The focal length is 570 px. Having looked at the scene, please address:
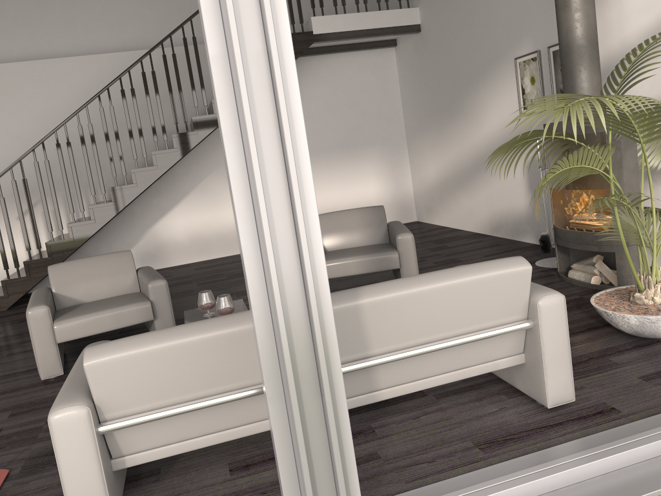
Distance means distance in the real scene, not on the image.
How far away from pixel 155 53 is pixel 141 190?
210 cm

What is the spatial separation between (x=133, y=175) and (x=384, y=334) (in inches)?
213

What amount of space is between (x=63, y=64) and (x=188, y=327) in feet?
22.0

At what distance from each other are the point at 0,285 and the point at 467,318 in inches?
282

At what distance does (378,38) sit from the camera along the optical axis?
8.31 metres

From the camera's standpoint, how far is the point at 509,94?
6.01m

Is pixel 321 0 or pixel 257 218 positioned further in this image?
pixel 321 0

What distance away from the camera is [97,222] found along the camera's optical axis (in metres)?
6.89

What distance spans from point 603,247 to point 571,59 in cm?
136

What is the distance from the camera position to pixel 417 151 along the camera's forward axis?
8.55 meters

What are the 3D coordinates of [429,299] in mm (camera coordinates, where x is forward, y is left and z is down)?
(2314, -401, 297)

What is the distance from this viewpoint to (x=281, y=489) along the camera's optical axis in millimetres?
1808

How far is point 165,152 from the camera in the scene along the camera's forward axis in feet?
23.0

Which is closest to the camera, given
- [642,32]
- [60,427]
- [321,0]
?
[60,427]

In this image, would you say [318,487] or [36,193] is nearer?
[318,487]

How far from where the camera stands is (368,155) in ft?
28.6

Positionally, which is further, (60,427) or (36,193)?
(36,193)

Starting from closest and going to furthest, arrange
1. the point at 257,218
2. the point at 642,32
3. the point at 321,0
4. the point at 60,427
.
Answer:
the point at 257,218 → the point at 60,427 → the point at 642,32 → the point at 321,0

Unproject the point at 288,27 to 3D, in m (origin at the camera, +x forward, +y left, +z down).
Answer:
(1.59, 0.12, -0.55)

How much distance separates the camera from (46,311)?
3.87 metres

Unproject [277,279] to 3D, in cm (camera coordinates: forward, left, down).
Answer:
(159, 15, 15)

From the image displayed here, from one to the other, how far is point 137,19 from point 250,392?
792 centimetres

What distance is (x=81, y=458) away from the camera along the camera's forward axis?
200cm
